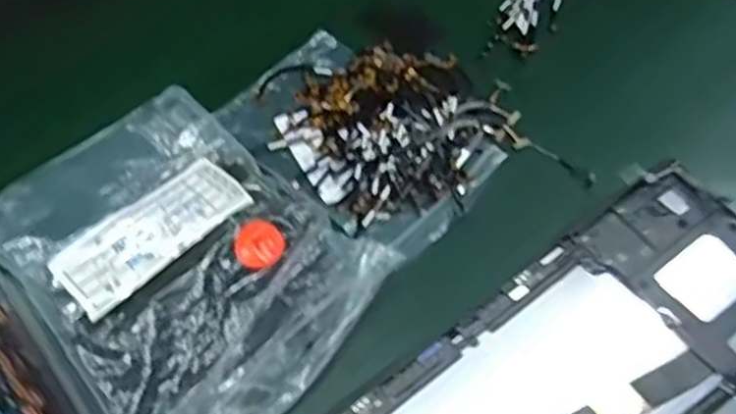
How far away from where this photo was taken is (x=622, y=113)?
1.803 feet

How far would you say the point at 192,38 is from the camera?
6.194 feet

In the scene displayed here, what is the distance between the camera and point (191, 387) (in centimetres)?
34.6

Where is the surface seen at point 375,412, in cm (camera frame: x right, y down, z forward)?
(0.3, 8.5, 31.1)

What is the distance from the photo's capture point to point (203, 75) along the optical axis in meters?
1.91

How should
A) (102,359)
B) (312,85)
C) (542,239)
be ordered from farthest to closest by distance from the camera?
1. (312,85)
2. (542,239)
3. (102,359)

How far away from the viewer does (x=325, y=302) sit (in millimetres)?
356

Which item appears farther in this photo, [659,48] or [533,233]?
[659,48]

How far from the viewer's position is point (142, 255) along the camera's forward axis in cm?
36.6

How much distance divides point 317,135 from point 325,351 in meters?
0.14

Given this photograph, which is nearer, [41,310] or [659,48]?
[41,310]

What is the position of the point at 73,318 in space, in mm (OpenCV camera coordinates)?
(-136, 52, 348)

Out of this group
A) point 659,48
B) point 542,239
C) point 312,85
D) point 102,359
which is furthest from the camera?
point 659,48

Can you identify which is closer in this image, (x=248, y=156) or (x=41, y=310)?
(x=41, y=310)

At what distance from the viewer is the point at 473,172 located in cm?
41.8

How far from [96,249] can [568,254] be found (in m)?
0.22

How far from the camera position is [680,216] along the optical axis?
13.07 inches

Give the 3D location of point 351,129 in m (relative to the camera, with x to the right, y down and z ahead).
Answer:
(-0.010, -0.044, 0.434)

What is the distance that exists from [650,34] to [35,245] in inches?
16.49

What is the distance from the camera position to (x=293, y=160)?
1.402 ft

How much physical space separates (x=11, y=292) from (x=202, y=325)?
3.55 inches

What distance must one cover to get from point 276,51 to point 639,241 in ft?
5.27
